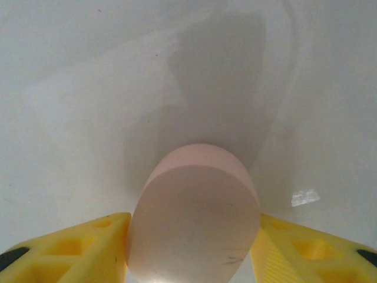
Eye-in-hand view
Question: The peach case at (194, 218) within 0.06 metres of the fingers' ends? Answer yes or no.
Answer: Yes

